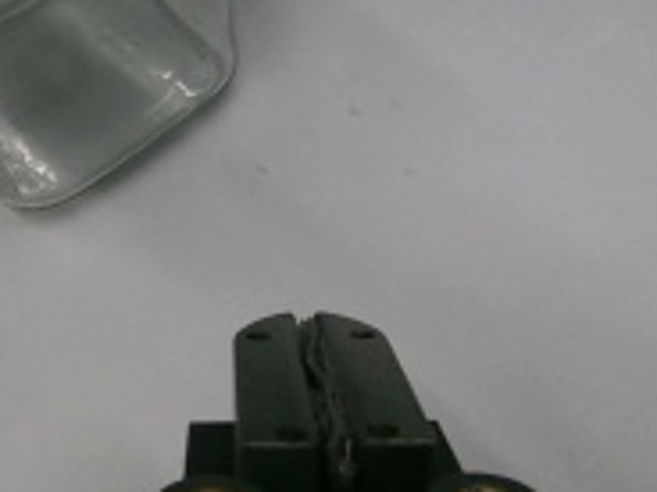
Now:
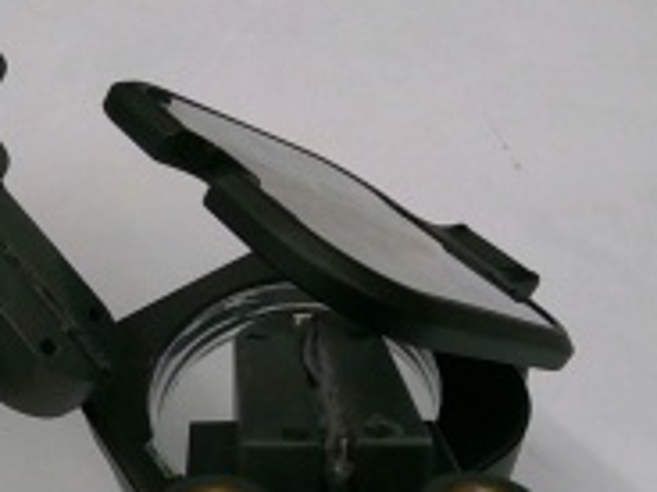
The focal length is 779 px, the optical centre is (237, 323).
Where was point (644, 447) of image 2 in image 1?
out of view
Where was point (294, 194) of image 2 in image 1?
out of view
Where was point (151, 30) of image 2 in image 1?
out of view
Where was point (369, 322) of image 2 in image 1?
moved
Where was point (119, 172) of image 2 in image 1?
out of view
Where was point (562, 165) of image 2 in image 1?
out of view
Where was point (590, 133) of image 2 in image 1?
out of view
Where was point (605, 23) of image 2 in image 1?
out of view
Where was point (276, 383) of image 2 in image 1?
on the gripper
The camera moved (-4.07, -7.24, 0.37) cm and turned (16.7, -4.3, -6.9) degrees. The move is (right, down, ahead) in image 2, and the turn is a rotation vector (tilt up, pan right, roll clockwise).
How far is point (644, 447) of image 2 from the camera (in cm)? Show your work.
In image 1: out of view, so can't triangulate
Depth ≈ 22.7 cm
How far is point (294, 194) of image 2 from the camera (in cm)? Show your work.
In image 1: out of view, so can't triangulate
Depth ≈ 12.3 cm
